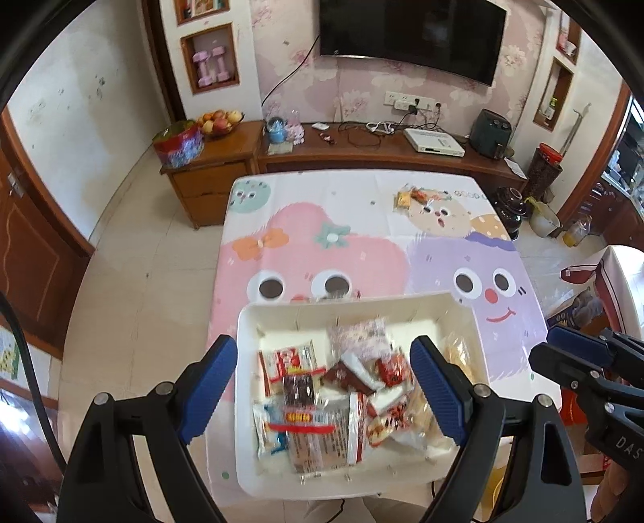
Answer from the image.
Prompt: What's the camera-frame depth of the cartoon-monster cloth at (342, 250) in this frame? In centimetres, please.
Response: 45.5 cm.

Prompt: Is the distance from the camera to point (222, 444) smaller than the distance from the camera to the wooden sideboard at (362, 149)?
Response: Yes.

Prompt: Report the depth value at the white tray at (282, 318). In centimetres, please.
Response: 33.6 cm.

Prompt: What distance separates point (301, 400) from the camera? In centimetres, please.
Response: 28.0 cm.

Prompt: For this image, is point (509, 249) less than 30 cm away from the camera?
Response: No.

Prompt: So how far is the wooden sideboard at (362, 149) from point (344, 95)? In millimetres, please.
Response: 411 mm.

